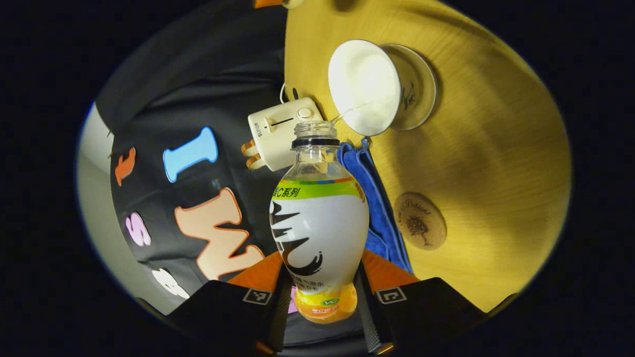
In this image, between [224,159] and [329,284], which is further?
[224,159]

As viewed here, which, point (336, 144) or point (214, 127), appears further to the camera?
point (214, 127)

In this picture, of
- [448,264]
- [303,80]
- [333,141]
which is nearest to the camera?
[333,141]

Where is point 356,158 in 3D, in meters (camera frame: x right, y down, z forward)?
(0.061, -0.036, 0.256)

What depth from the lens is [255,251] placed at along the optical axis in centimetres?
55.7

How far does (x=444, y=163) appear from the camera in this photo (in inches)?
5.00

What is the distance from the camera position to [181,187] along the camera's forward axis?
54.8 cm

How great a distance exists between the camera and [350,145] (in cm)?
28.5

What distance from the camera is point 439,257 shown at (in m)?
0.158

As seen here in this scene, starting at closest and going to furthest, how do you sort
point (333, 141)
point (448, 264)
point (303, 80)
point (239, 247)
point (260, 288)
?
point (260, 288)
point (333, 141)
point (448, 264)
point (303, 80)
point (239, 247)

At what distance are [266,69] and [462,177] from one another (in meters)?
0.913

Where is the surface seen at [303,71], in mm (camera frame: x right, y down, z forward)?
(-40, -317, 356)

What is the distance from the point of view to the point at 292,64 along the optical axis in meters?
0.402

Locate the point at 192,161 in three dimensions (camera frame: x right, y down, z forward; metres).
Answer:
(-0.532, -0.084, 0.569)

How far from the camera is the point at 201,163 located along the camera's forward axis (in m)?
0.578

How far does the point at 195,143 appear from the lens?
22.61 inches

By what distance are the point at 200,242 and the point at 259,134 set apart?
1.823 feet

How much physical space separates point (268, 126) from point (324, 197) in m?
0.307

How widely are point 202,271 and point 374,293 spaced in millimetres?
766

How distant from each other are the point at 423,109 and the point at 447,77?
0.148ft

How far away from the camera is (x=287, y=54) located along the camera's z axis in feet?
1.297

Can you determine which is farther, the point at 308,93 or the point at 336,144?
the point at 308,93

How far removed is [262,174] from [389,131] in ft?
1.749
